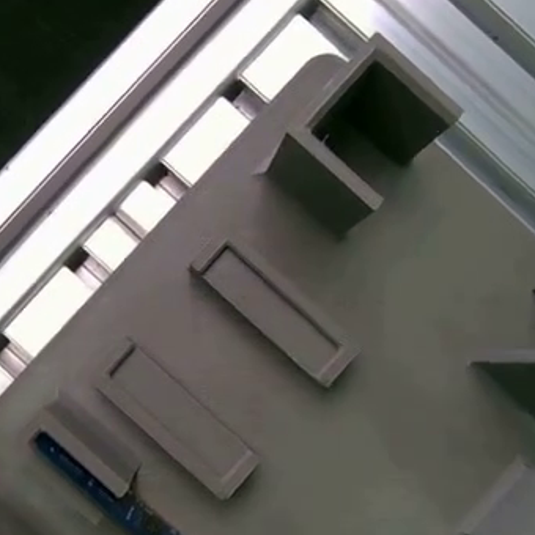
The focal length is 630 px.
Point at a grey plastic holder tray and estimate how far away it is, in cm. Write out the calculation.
Pixel: (235, 271)
Edge pixels: (207, 247), (345, 368)
Size in the image = sqrt((345 - 207)^2 + (368 - 247)^2) = 184 px
Real size: about 5.7 cm
Distance = focal length * real size / size in the image = 630 * 5.7 / 184 = 19.5 cm
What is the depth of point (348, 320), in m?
0.207
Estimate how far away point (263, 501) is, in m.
0.206
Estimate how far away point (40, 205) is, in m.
0.212
